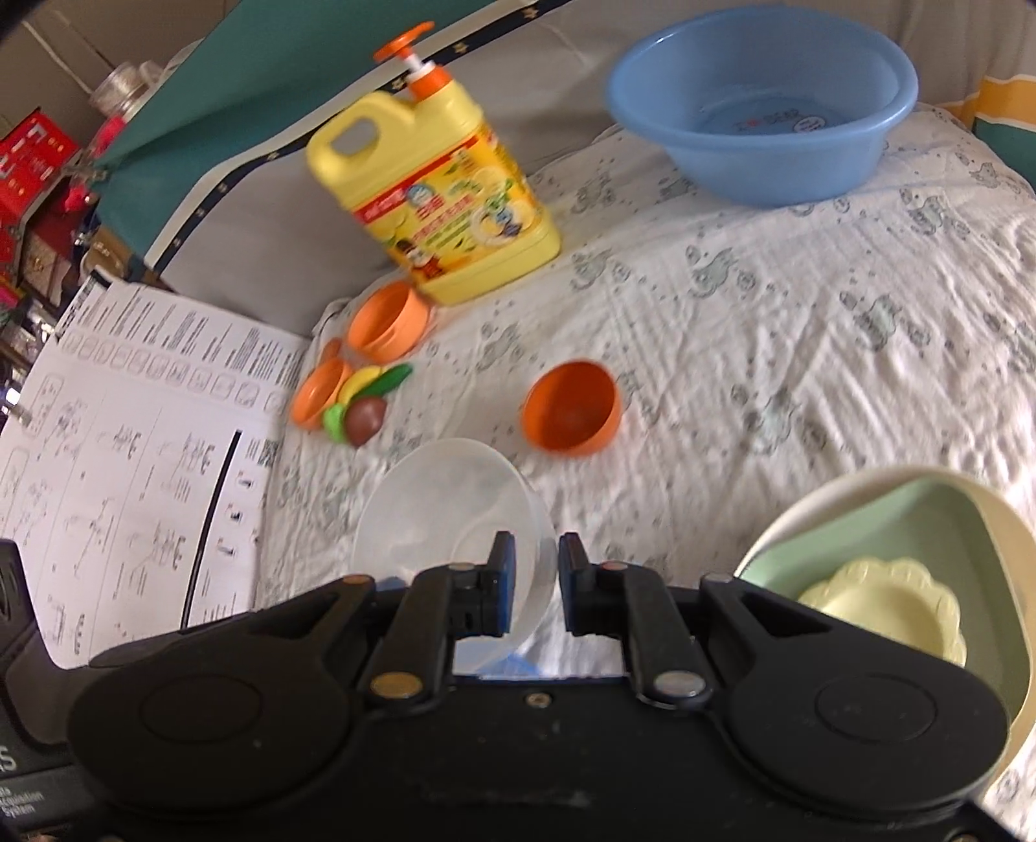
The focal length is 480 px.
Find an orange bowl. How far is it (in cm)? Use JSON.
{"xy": [394, 326], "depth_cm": 45.6}
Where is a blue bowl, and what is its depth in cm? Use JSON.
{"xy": [775, 106], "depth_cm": 37.2}
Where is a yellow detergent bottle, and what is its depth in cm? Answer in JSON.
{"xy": [433, 188], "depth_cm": 36.6}
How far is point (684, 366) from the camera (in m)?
0.312
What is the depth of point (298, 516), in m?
0.460
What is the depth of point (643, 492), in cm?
28.4
